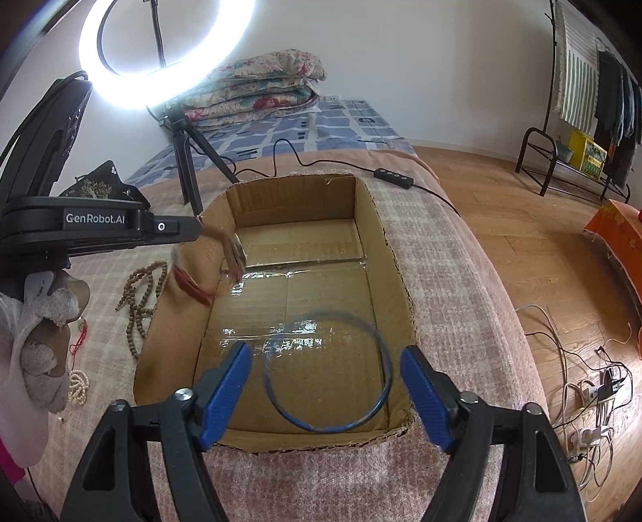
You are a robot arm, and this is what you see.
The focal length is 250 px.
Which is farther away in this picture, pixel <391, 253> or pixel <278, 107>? pixel <278, 107>
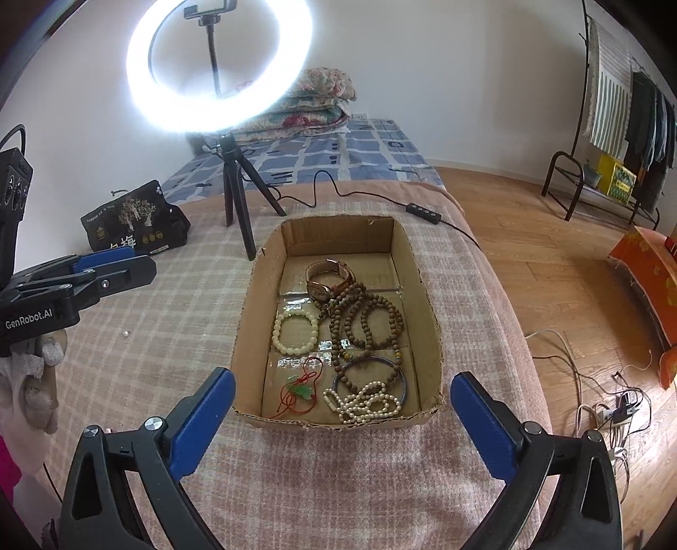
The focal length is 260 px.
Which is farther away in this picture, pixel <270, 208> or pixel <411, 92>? pixel <411, 92>
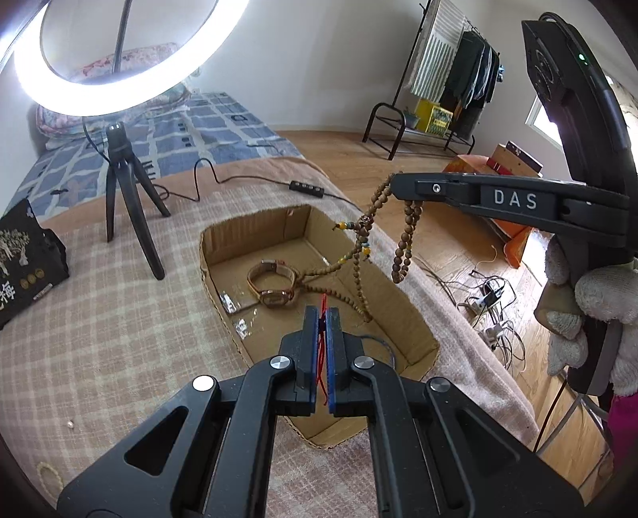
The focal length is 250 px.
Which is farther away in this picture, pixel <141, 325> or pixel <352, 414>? pixel <141, 325>
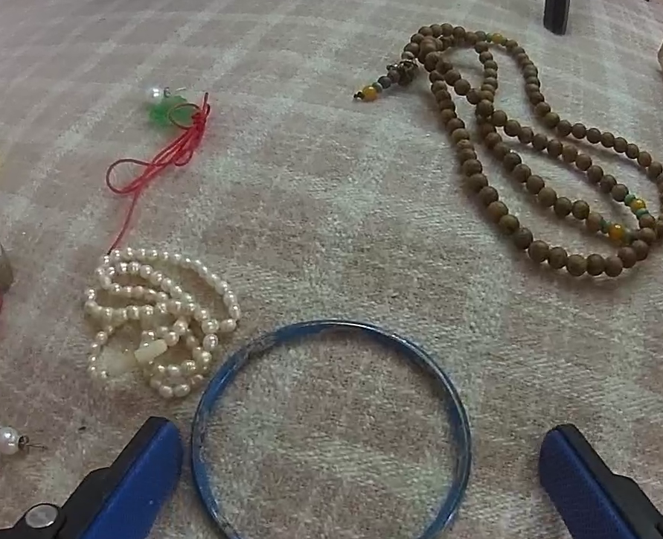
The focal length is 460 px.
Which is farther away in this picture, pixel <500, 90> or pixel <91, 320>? pixel <500, 90>
